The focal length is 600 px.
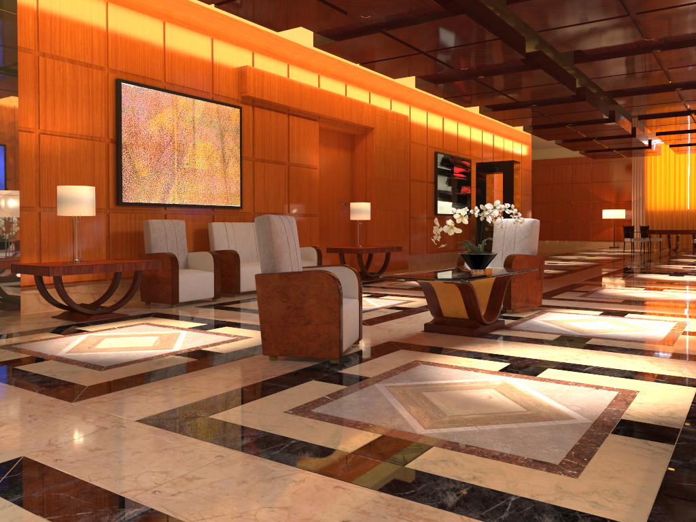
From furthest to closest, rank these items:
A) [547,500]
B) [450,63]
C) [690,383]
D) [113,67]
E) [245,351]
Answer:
1. [450,63]
2. [113,67]
3. [245,351]
4. [690,383]
5. [547,500]

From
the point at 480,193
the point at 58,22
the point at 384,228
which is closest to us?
the point at 58,22

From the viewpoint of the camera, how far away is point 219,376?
3557mm

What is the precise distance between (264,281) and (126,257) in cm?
377

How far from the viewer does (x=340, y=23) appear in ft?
24.3

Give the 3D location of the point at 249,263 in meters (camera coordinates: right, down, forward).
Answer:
(-1.29, 0.35, 7.90)

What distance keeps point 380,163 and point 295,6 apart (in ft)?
17.1

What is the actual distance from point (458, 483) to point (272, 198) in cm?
742

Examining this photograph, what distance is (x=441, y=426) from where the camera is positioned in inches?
105

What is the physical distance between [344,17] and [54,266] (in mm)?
4276

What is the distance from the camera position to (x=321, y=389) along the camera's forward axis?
3271mm

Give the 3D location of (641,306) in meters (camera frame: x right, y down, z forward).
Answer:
(3.20, 0.76, 6.56)

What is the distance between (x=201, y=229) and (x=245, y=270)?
93 cm

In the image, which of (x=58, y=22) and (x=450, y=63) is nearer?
(x=58, y=22)

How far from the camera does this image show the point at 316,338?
3.84m

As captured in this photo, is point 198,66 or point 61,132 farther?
point 198,66

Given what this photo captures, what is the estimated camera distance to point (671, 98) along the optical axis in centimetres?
1132

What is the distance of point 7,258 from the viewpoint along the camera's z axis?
590cm

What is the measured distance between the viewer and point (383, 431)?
2588mm

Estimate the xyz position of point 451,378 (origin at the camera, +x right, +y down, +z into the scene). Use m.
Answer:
(0.60, 0.82, 3.48)

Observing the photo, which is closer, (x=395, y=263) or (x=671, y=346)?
(x=671, y=346)

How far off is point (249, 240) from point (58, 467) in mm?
6134

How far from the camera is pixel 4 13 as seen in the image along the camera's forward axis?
5.85 m
